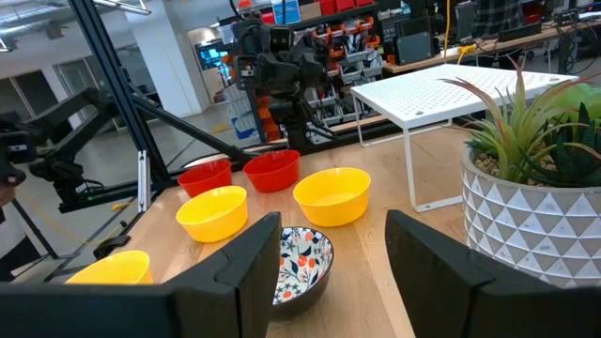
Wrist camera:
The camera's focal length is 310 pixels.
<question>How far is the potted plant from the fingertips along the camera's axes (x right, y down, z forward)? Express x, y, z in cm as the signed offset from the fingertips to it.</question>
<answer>(15.7, -2.6, 11.2)</answer>
